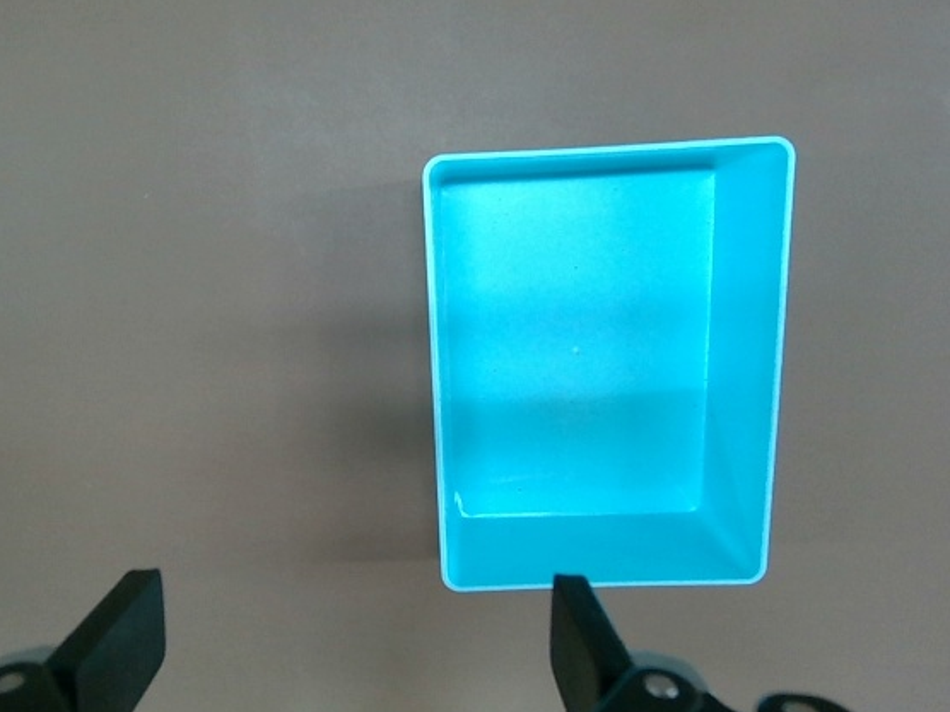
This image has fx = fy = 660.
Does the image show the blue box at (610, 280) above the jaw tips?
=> yes
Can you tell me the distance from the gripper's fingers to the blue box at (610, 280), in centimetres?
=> 44.0 cm
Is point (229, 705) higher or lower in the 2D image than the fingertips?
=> lower
